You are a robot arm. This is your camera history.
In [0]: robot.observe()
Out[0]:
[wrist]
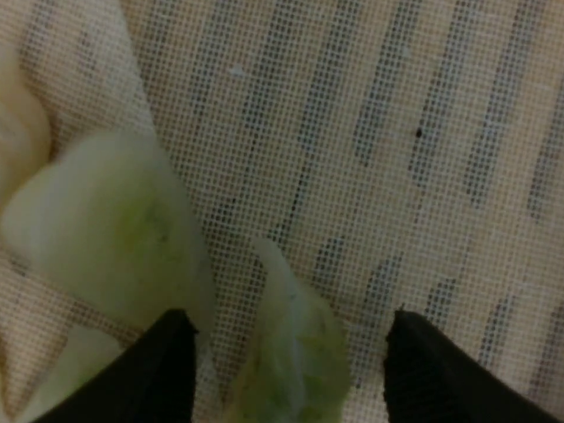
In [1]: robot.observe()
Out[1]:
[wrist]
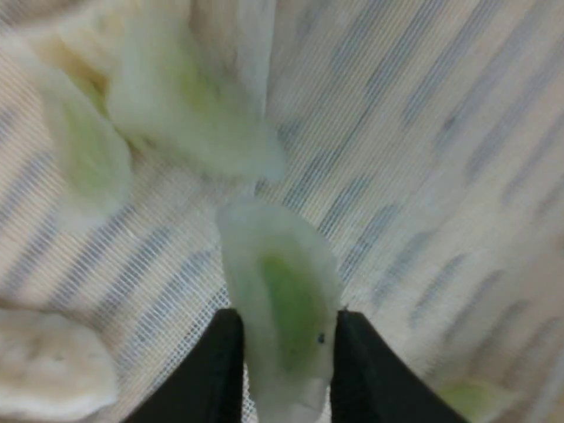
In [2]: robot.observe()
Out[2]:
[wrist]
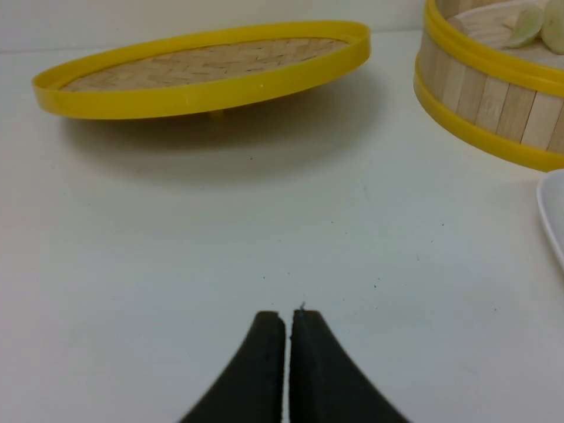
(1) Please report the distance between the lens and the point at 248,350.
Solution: roughly 95 mm
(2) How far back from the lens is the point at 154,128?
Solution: roughly 438 mm
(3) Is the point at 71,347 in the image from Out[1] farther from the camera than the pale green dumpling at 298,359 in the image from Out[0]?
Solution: yes
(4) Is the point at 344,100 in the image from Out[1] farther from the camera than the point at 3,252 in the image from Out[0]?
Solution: yes
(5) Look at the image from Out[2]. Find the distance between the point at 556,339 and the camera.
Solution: roughly 281 mm
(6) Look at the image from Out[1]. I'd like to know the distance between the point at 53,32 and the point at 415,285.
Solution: roughly 125 mm
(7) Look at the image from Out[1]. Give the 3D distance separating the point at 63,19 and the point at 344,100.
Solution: roughly 74 mm
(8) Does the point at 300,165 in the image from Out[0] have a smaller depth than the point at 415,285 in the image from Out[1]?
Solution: yes
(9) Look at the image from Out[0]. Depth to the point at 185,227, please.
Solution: roughly 116 mm
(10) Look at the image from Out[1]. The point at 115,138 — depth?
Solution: roughly 134 mm
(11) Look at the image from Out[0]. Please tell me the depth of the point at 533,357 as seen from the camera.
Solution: roughly 123 mm
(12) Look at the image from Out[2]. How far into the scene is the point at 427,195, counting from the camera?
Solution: roughly 374 mm
